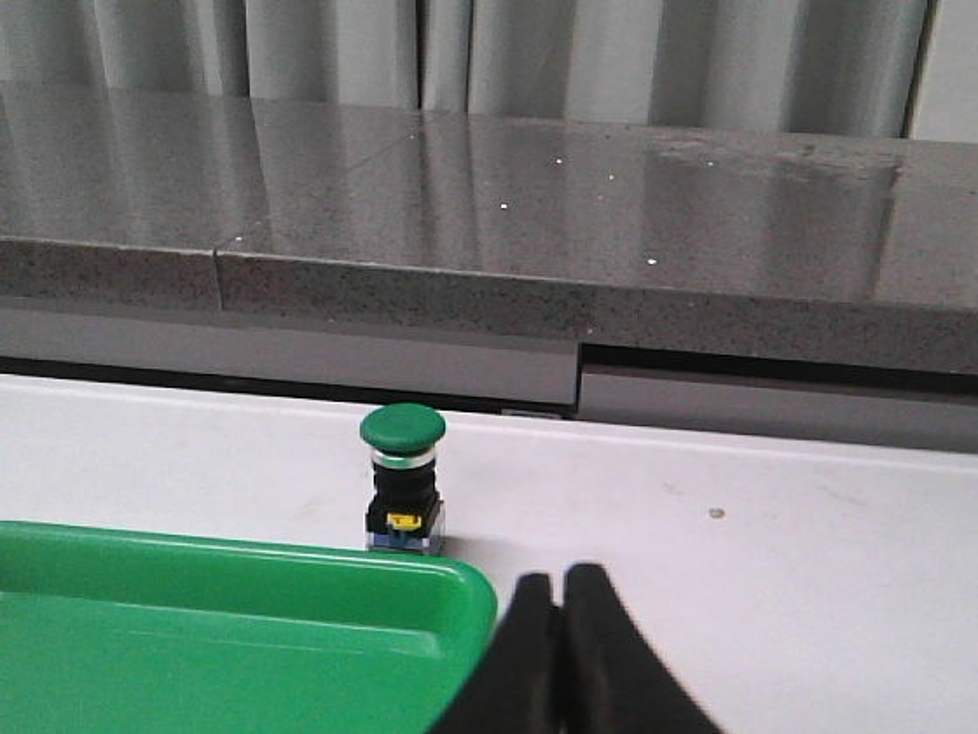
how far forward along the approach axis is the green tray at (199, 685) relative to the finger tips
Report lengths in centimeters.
18.0
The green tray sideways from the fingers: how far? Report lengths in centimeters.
left 14.3
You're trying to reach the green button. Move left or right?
left
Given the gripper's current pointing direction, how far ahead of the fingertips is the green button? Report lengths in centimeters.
25.5
